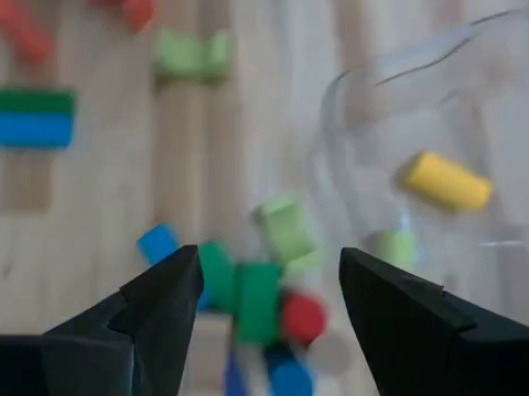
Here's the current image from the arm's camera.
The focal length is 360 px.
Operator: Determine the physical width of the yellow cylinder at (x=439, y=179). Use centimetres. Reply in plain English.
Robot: The span of the yellow cylinder at (x=439, y=179) from edge to edge is 3.5 centimetres.
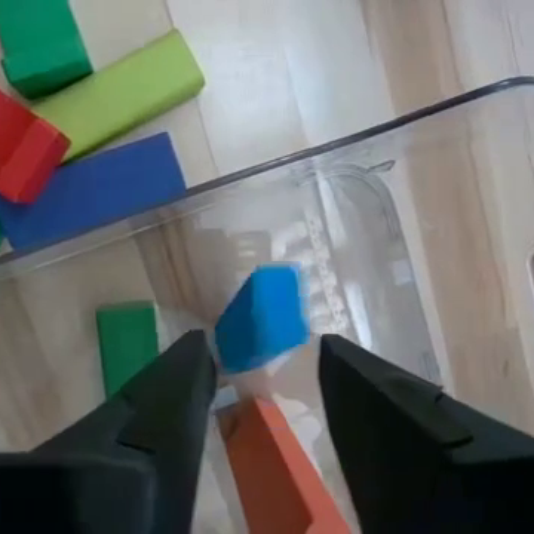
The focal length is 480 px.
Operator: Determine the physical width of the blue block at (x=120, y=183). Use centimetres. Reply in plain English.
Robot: The span of the blue block at (x=120, y=183) from edge to edge is 2.7 centimetres.
